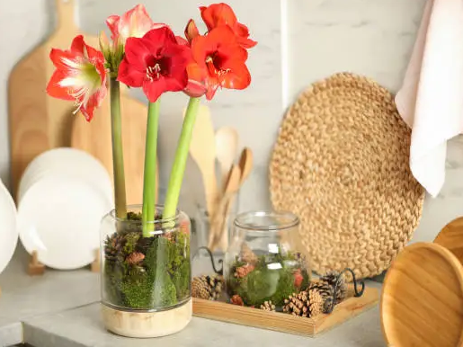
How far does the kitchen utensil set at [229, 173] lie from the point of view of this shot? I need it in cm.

Around 243.4 cm.

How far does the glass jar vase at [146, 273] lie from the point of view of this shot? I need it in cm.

Around 201.2 cm.

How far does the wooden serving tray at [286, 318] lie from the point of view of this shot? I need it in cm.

Around 203.6 cm.

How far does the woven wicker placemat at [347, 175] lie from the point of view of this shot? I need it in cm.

Around 224.7 cm.

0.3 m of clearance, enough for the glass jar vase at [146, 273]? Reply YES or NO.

YES.

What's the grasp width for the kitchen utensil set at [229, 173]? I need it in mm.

Around 97 mm.

